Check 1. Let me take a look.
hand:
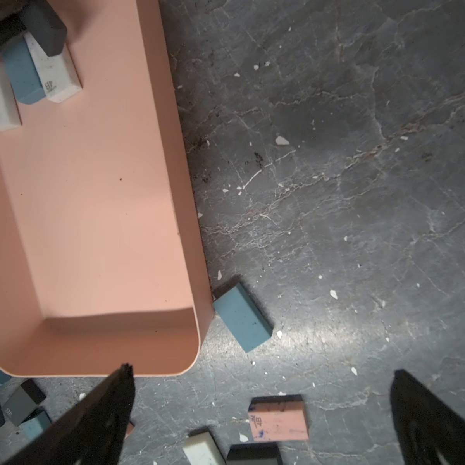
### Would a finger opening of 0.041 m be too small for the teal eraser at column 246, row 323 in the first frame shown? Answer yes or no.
No.

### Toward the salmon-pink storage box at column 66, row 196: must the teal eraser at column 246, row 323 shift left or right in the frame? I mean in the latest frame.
Left.

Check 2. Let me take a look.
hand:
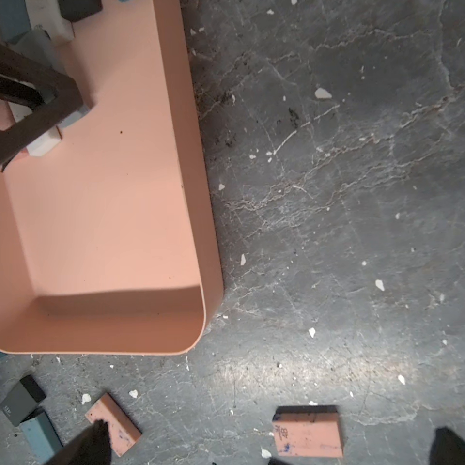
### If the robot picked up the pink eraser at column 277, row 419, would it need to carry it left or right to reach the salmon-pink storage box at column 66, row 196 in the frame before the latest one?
Left.

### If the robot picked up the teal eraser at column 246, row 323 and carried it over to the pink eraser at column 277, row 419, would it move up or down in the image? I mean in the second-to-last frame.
Down.

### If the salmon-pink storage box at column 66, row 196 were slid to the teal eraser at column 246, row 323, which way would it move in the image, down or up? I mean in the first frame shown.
Down.

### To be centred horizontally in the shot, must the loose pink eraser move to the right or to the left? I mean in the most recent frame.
Left.

